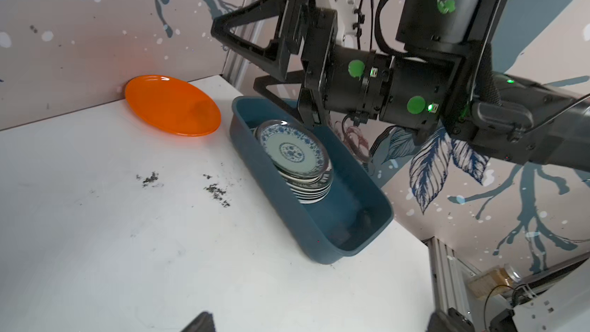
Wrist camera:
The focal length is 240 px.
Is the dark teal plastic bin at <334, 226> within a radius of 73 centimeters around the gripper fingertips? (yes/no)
Yes

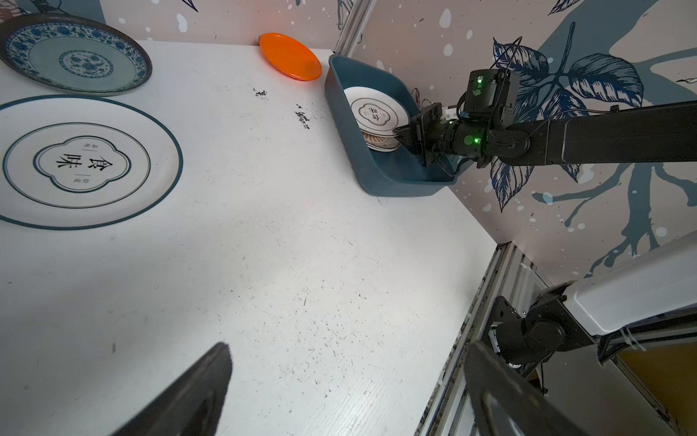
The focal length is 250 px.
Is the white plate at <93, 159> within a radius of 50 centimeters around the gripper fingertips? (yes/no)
Yes

